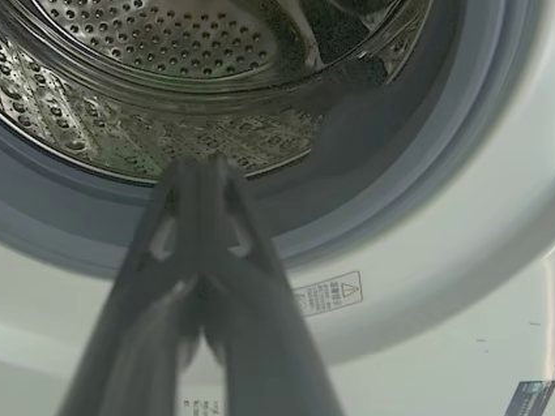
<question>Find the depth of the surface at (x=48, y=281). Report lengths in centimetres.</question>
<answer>The camera is 40.3 centimetres from the surface at (x=48, y=281).</answer>
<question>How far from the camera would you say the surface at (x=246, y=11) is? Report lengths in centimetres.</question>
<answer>70.5 centimetres from the camera.</answer>
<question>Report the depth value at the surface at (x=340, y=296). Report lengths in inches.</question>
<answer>Roughly 16.4 inches from the viewpoint.</answer>
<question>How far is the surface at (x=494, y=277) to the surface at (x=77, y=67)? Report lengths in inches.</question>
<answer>Somewhere around 20.5 inches.</answer>
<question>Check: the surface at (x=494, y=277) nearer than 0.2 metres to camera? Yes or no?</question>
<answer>No</answer>
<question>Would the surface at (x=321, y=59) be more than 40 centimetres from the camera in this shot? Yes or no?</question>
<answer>Yes</answer>
